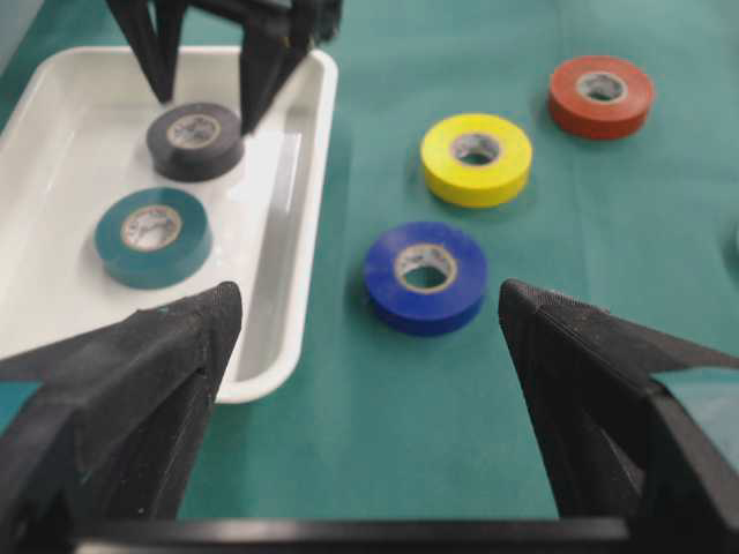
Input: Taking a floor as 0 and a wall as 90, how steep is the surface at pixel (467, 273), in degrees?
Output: 2 degrees
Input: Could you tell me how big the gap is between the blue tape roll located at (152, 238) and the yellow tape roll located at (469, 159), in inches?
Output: 5.8 in
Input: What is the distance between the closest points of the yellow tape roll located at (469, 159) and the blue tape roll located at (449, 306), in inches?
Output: 1.3 in
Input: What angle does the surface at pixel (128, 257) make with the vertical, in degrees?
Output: 84 degrees
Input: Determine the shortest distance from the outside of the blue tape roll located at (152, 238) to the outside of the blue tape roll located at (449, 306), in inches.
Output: 4.0 in
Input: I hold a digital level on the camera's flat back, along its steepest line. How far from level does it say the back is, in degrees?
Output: 37 degrees
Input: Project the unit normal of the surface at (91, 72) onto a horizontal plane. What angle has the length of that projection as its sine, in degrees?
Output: 76 degrees
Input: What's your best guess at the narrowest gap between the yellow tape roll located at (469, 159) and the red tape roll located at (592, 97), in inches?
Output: 1.6 in
